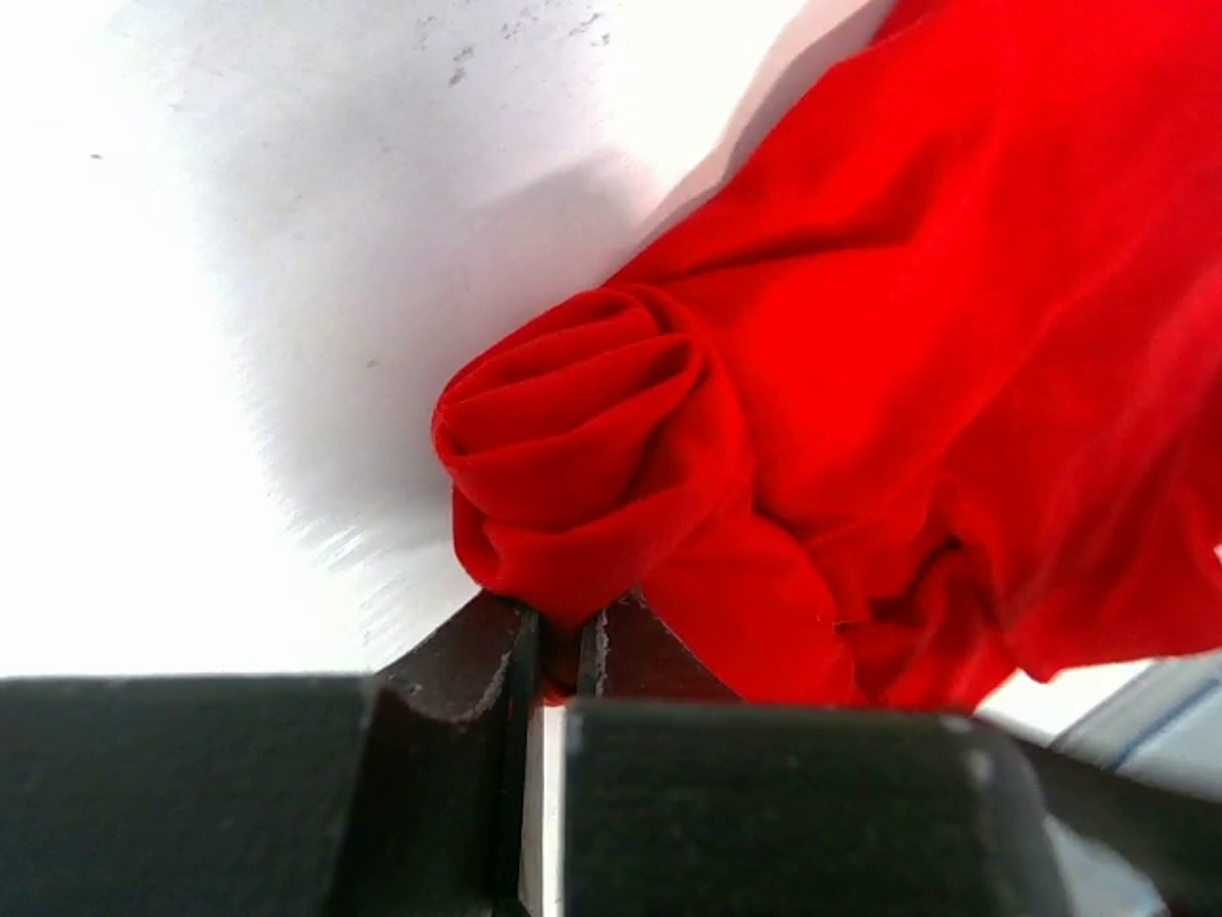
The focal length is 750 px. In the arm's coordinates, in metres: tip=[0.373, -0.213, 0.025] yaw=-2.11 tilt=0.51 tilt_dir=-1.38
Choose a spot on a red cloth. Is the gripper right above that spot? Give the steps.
Red cloth: at (884, 421)
Where the gripper would land: (556, 514)
Offset right in the image ≈ 0.073 m
Offset up in the image ≈ 0.014 m
Image right, in the arm's axes = (cos(yaw), sin(yaw)) = (cos(-2.11), sin(-2.11)) = (-0.513, -0.858)
Image up, in the arm's axes = (-sin(yaw), cos(yaw)) = (0.858, -0.513)
Move = offset right · image right + offset up · image up = 0.073 · (-0.513, -0.858) + 0.014 · (0.858, -0.513) = (-0.025, -0.070) m
New position = tip + move = (0.373, -0.213) + (-0.025, -0.070) = (0.348, -0.283) m
Length of the move = √((-0.025)² + (-0.070)²) = 0.074 m
Lined up (within 0.02 m)? 0.074 ≥ 0.02, so no
